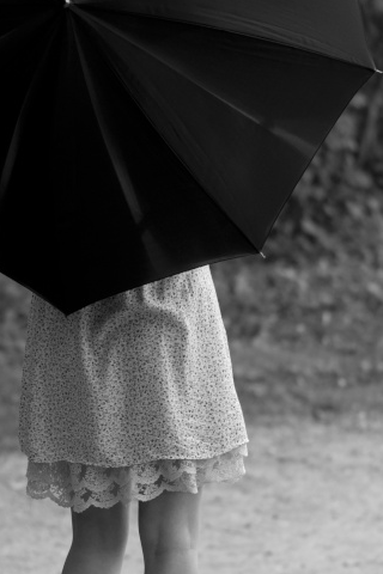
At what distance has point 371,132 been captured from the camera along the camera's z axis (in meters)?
25.6

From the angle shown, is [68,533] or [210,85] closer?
[210,85]

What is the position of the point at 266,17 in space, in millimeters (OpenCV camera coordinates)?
(147, -531, 5776)

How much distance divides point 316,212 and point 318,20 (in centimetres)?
1862

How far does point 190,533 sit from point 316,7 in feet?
3.62

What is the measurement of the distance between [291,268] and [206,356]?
17.2 m

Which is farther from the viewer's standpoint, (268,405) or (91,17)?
(268,405)

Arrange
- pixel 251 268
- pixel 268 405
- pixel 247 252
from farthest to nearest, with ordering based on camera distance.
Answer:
pixel 251 268 → pixel 268 405 → pixel 247 252

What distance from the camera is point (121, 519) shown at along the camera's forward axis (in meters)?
6.02

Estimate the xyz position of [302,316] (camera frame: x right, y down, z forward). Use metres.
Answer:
(0.82, 0.22, 21.63)

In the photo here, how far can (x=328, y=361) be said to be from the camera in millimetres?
19660

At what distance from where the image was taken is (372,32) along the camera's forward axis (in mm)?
25200

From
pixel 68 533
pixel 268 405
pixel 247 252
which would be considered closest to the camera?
pixel 247 252

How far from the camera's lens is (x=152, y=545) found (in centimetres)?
595

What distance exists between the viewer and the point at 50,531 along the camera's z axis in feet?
44.9

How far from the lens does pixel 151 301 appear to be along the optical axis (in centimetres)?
581

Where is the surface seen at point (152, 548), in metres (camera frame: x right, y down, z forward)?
(-0.08, 0.53, 5.95)

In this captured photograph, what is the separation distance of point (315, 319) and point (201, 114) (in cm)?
1589

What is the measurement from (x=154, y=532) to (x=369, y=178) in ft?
64.3

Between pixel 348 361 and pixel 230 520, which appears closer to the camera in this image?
pixel 230 520

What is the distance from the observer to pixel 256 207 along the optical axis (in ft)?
18.8

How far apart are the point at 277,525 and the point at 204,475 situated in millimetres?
7835

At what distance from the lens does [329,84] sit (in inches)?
232
